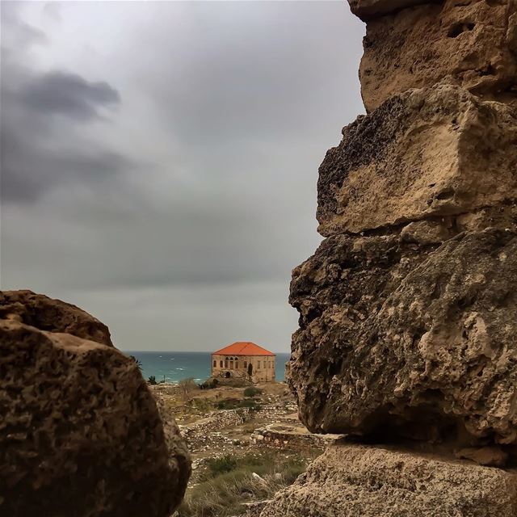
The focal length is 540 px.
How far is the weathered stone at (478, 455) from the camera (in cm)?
270.7
